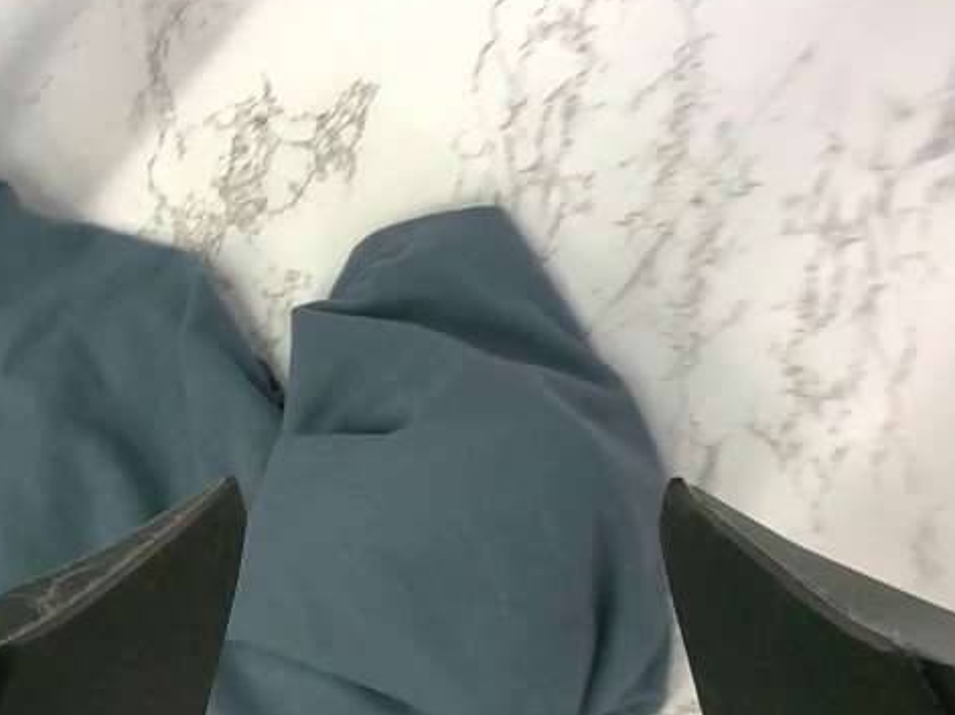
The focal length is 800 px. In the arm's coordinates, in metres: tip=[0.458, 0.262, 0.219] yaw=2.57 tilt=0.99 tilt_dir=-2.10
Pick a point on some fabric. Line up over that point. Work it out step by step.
Fabric: pixel (451, 628)
Spot straight below the gripper: (479, 504)
Offset right in the picture ≈ -0.011 m
Offset up in the picture ≈ -0.046 m
Picture right, in the arm's axes = (cos(yaw), sin(yaw)) = (cos(2.57), sin(2.57)) = (-0.841, 0.541)
Picture up, in the arm's axes = (-sin(yaw), cos(yaw)) = (-0.541, -0.841)
Move = offset right × picture right + offset up × picture up = -0.011 × (-0.841, 0.541) + (-0.046) × (-0.541, -0.841) = (0.034, 0.033) m
Target = tip + move = (0.458, 0.262) + (0.034, 0.033) = (0.492, 0.295) m
Length of the move = √(0.034² + 0.033²) = 0.047 m
Already lined up (within 0.02 m)? 0.047 ≥ 0.02, so no
